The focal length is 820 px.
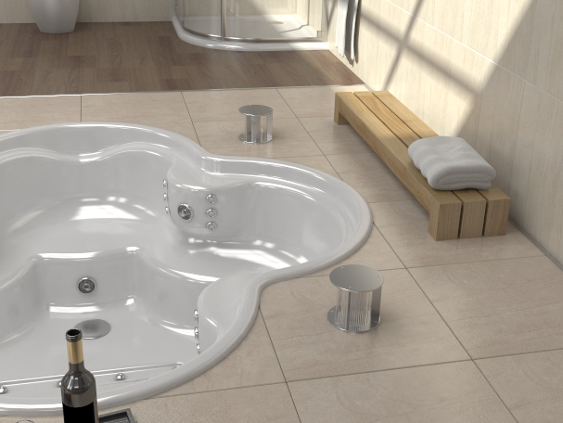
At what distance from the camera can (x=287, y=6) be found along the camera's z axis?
16.5 ft

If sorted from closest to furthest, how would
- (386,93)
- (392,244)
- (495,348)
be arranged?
1. (495,348)
2. (392,244)
3. (386,93)

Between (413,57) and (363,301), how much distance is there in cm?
184

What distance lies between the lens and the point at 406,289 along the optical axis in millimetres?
2470

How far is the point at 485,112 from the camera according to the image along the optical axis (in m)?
3.09

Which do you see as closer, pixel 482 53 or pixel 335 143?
pixel 482 53

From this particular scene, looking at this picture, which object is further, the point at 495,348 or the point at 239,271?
the point at 239,271

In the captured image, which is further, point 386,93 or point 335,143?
point 386,93

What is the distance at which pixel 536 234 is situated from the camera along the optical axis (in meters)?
2.78

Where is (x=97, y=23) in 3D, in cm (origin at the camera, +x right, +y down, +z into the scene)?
(-126, -129, 564)

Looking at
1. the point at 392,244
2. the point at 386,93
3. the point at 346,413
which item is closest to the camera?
the point at 346,413

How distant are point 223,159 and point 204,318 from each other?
108 cm

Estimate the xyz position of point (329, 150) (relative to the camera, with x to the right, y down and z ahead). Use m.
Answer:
(0.21, -0.26, 3.53)

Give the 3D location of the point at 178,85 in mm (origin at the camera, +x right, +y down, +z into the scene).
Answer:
(-543, -665, 4350)

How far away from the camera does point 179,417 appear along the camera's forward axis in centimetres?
192

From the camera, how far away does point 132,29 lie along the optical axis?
5520mm

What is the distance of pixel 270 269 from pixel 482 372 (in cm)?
139

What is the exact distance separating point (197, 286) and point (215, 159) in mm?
519

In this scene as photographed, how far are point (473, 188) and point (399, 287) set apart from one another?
0.56 m

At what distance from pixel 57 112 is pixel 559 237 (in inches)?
93.8

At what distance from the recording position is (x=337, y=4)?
4.91 m

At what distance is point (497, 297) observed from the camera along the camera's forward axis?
2.44 meters

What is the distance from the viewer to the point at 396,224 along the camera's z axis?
288cm
